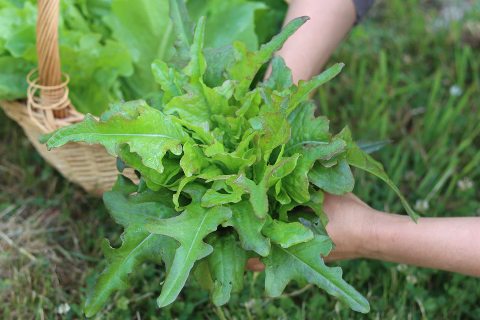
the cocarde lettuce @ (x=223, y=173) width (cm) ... 32.7
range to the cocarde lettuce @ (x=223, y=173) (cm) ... 69.1
